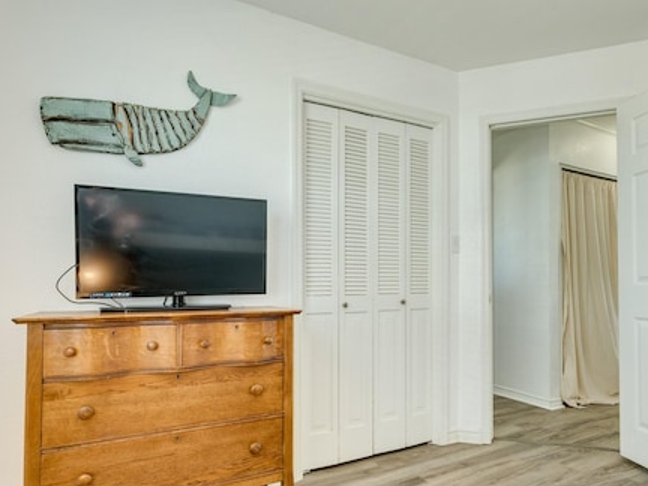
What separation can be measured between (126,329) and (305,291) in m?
1.02

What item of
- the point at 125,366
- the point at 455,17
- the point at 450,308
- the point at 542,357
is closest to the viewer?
the point at 125,366

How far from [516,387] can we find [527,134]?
2.34 m

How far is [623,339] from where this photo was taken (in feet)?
7.77

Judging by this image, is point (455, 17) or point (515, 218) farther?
point (515, 218)

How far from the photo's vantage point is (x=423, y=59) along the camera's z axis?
9.38 feet

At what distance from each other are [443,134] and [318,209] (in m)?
1.04

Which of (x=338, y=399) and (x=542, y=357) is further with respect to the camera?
(x=542, y=357)

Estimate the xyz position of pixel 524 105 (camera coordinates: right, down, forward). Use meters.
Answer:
(1.32, -0.90, 2.78)

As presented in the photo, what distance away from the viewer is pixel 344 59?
2.66 metres

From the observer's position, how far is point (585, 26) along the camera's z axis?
236 cm

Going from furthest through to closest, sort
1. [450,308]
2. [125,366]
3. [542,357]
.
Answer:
[542,357] → [450,308] → [125,366]

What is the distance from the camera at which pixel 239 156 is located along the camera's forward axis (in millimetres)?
2330

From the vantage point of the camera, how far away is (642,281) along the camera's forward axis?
7.38 feet

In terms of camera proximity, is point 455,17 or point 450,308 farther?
point 450,308

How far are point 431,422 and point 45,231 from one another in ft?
7.70

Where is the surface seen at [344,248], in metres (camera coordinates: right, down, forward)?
(0.13, 0.04, 2.61)

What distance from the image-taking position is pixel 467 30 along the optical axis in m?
2.51

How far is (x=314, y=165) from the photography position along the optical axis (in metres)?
2.58

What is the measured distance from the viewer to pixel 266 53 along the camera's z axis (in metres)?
2.45

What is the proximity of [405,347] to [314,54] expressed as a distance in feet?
6.00

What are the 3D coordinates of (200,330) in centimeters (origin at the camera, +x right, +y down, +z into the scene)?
(-47, 35, 177)

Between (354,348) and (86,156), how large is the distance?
5.40ft
